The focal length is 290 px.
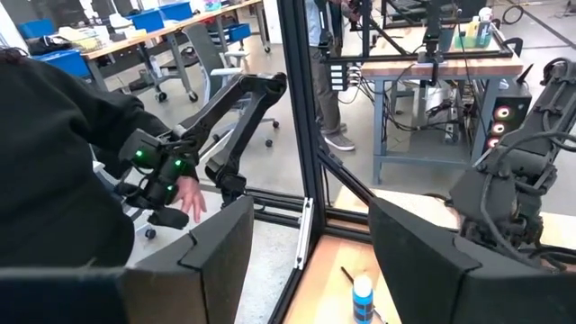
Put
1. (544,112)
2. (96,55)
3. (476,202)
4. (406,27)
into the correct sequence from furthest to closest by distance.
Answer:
1. (96,55)
2. (406,27)
3. (544,112)
4. (476,202)

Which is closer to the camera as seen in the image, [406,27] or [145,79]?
[406,27]

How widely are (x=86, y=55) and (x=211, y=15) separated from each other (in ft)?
5.677

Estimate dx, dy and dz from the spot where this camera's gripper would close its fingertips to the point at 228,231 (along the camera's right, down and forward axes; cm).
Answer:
(-2.6, 0.0, -3.3)

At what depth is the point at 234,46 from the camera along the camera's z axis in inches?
215.35

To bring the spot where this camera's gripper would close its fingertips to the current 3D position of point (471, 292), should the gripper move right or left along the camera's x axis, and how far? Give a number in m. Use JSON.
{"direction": "right", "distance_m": 0.025}

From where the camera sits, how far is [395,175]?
6.746 feet

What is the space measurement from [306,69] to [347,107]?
8.990 ft

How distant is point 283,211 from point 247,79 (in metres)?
0.346

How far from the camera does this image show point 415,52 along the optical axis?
5.557 ft

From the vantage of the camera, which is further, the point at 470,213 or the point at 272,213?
the point at 272,213

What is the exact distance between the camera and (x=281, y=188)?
2206 mm

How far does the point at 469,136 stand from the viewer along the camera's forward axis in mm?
1969

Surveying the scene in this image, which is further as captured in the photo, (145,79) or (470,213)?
(145,79)

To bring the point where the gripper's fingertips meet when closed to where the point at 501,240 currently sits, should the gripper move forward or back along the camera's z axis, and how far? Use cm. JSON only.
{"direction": "forward", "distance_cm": 25.1}

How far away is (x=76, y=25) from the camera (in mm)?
3512

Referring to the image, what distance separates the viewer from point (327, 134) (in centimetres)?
260.0

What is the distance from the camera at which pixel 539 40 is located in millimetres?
3936

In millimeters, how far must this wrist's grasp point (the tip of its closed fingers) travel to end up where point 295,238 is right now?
607

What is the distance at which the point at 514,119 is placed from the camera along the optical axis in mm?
1858

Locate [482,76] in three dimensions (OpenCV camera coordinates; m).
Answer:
(0.999, -0.421, 1.475)

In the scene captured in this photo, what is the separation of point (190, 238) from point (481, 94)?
1.932 meters

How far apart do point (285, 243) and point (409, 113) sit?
2.121 m

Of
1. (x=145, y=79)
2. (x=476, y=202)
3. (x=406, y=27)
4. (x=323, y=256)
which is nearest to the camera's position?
(x=476, y=202)

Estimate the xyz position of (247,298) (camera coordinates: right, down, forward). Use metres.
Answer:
(-0.078, 0.278, 0.584)

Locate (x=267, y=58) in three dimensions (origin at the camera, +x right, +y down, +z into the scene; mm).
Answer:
(-327, -1765, 5068)

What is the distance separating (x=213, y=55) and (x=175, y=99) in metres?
1.685
